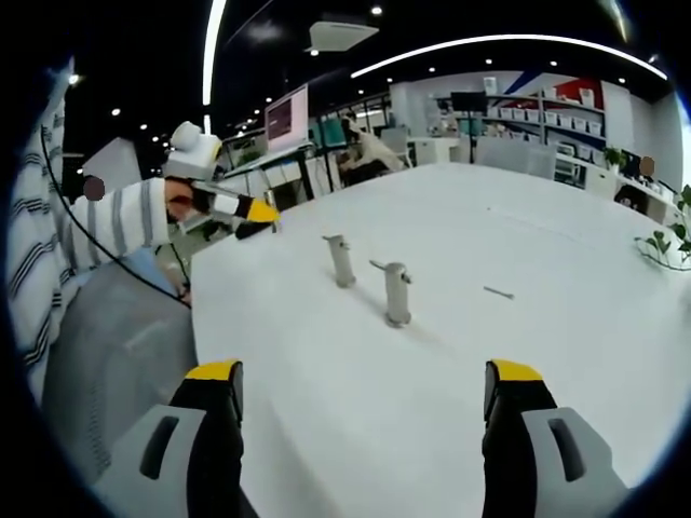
[request] How far is it from the loose cotter pin located at (497, 292) over to the point at (333, 357)? Round it. Answer in a sentence.
[reply] From the loose cotter pin located at (497, 292) to the point at (333, 357) it is 0.20 m.
[request] Let me know the depth of the loose cotter pin located at (497, 292). Round it. Answer in a sentence.
[reply] From the viewpoint of this photo, the loose cotter pin located at (497, 292) is 0.23 m away.
[request] Give the depth of the point at (462, 139) relative to the camera. Round it. Answer in a sentence.
[reply] The distance from the camera to the point at (462, 139) is 3.30 m.
[request] What's the camera's distance to the point at (179, 276)? Round it. Answer in a sentence.
[reply] From the viewpoint of this photo, the point at (179, 276) is 0.82 m away.
[request] is the camera less than 0.12 m away from the point at (461, 298)
[reply] no
[request] How far away does the point at (167, 227) sit from the point where this was shot? Round it. Answer in a sentence.
[reply] The point at (167, 227) is at a depth of 0.24 m.
[request] How far away from the viewer does the point at (227, 348) sit? Round it. Answer in a sentence.
[reply] The photo places the point at (227, 348) at a depth of 0.22 m.
[request] What is the distance between the camera and the point at (361, 107)? Round it. Answer in a sentence.
[reply] The point at (361, 107) sits 5.01 m from the camera.
